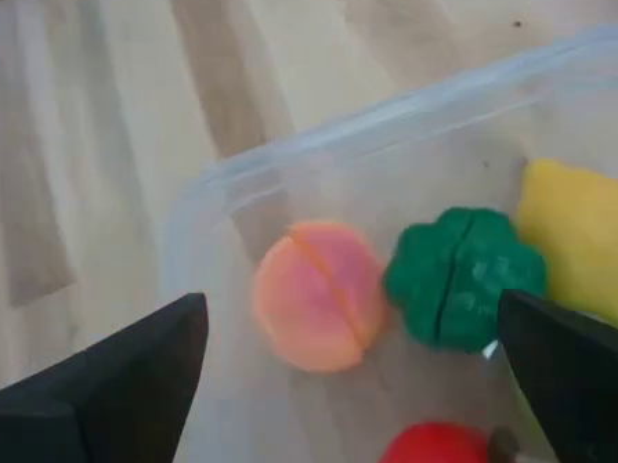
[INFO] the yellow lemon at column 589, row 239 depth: 139mm
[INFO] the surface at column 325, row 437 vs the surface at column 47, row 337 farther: the surface at column 47, row 337
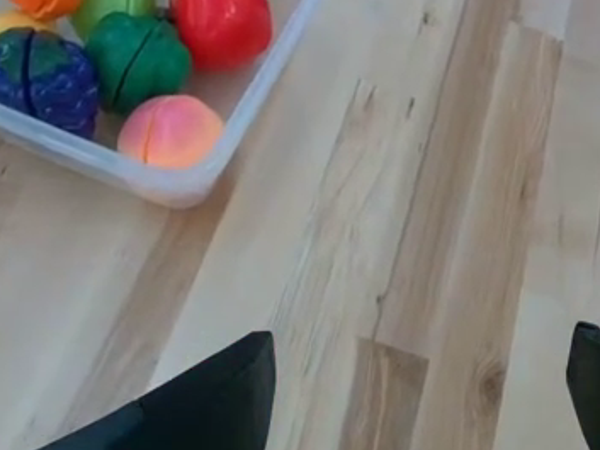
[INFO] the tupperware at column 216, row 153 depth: 249mm
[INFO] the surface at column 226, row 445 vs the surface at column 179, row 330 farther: the surface at column 179, row 330
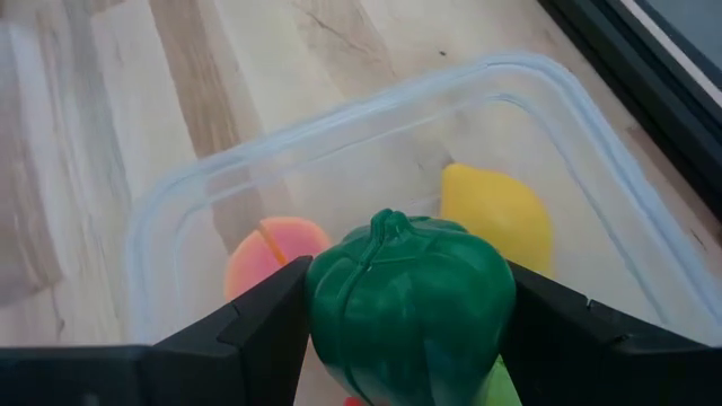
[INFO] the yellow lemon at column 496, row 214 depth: 143mm
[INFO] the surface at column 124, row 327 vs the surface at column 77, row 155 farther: the surface at column 77, row 155
